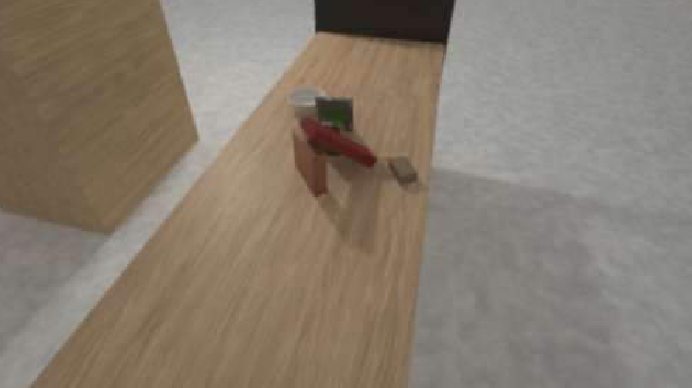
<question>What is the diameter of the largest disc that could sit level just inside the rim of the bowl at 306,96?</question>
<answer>4.2 inches</answer>
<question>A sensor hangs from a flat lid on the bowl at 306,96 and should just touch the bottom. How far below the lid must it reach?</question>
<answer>1.5 inches</answer>
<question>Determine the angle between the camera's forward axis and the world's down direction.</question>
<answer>46°</answer>
